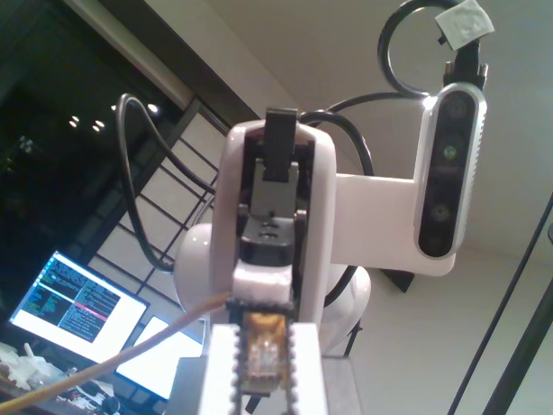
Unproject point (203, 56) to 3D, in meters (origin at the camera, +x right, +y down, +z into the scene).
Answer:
(-0.370, -0.760, 2.785)

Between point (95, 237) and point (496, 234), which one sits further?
point (496, 234)

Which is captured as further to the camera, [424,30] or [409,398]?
[409,398]

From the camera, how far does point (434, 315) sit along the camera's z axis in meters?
3.589

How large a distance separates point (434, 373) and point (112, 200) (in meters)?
2.163

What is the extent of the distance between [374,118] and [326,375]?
9.521 ft

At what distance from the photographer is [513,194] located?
291.7 cm

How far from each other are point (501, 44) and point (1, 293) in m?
2.344

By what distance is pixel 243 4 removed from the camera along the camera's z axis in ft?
8.707

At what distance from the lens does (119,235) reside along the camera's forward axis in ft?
8.991

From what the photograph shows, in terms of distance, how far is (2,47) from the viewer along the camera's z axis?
2.553 metres

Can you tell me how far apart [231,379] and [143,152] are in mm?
2902

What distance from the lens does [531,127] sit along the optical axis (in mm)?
2420

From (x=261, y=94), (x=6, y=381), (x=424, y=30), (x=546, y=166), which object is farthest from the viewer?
(x=261, y=94)

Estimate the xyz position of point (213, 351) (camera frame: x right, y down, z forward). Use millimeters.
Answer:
(-14, 31, 120)

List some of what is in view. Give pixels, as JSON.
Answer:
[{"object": "clear plug", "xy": [262, 347]}]

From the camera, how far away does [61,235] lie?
2676mm

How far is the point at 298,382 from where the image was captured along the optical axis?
10.9 centimetres
